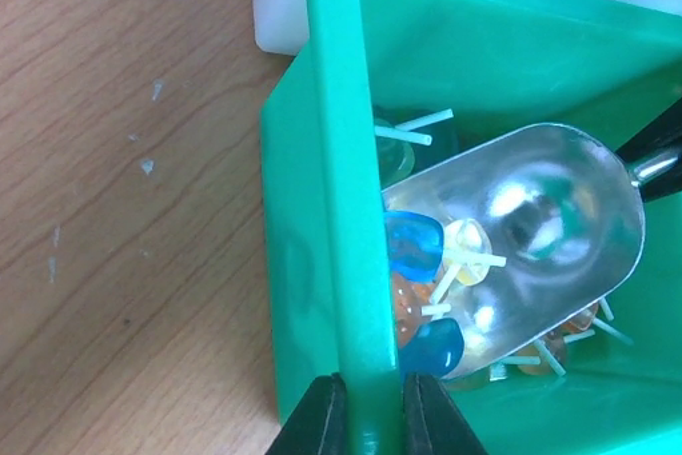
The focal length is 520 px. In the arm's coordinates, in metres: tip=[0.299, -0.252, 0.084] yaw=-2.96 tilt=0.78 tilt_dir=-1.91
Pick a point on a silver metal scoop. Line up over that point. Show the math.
Silver metal scoop: pixel (555, 200)
Going straight down, the gripper lands at: (377, 408)
Error right in the image ≈ 0.074 m
Error up in the image ≈ 0.055 m
Image right, in the arm's axes = (cos(yaw), sin(yaw)) = (cos(-2.96), sin(-2.96)) = (-0.984, -0.181)
Image up, in the arm's axes = (-sin(yaw), cos(yaw)) = (0.181, -0.984)
Move = error right · image right + error up · image up = 0.074 · (-0.984, -0.181) + 0.055 · (0.181, -0.984) = (-0.063, -0.068) m
New position = tip + move = (0.299, -0.252) + (-0.063, -0.068) = (0.236, -0.320) m
Length of the move = √((-0.063)² + (-0.068)²) = 0.093 m
Lined up already (within 0.02 m)? 0.093 ≥ 0.02, so no
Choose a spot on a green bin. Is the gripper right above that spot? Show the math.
Green bin: pixel (419, 30)
Going straight down, the gripper lands at: (377, 408)
Error right in the image ≈ 0.015 m
Error up in the image ≈ 0.087 m
Image right, in the arm's axes = (cos(yaw), sin(yaw)) = (cos(-2.96), sin(-2.96)) = (-0.984, -0.181)
Image up, in the arm's axes = (-sin(yaw), cos(yaw)) = (0.181, -0.984)
Move = error right · image right + error up · image up = 0.015 · (-0.984, -0.181) + 0.087 · (0.181, -0.984) = (0.001, -0.088) m
New position = tip + move = (0.299, -0.252) + (0.001, -0.088) = (0.300, -0.340) m
Length of the move = √(0.001² + (-0.088)²) = 0.088 m
Lined up (within 0.02 m)? 0.088 ≥ 0.02, so no
